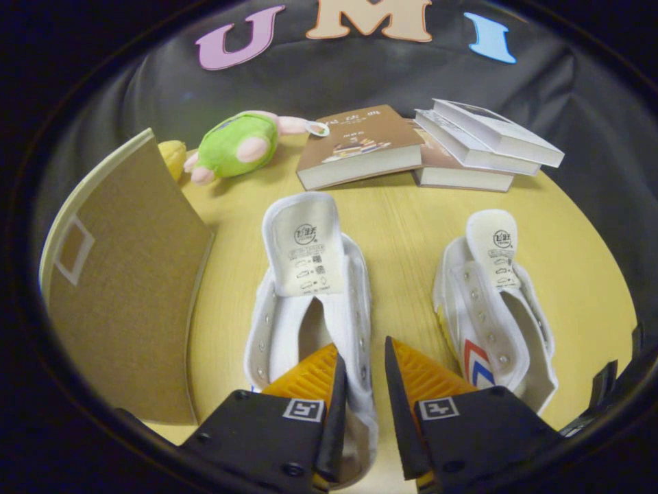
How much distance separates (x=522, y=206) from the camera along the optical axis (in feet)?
0.791

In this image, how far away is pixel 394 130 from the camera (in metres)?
0.277

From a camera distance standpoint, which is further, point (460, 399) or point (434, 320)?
point (434, 320)

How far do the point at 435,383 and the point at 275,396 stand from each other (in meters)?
0.073

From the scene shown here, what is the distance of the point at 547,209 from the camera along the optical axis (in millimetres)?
233

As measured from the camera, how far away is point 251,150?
262 millimetres

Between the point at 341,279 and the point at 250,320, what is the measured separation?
0.109 meters

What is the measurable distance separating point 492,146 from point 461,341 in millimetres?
288

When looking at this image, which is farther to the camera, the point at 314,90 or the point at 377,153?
the point at 314,90

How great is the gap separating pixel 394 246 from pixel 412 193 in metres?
0.107

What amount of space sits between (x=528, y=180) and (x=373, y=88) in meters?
0.472

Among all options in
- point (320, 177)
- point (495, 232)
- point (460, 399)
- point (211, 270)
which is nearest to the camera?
point (460, 399)

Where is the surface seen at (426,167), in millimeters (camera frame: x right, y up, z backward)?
(123, 123, -258)

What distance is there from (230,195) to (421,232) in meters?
0.289

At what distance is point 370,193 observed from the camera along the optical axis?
28.5cm

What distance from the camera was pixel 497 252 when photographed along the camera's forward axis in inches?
5.17

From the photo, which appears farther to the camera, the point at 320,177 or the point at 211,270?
the point at 320,177

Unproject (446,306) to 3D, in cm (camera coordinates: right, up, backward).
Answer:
(8.5, -5.0, -14.3)

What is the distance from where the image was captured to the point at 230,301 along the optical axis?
0.204 metres

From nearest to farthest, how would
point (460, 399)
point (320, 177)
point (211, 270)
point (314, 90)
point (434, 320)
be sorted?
point (460, 399) → point (434, 320) → point (211, 270) → point (320, 177) → point (314, 90)

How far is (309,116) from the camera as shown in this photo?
549mm

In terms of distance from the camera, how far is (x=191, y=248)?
217mm

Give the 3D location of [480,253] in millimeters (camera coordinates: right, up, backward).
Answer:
(106, -4, -133)
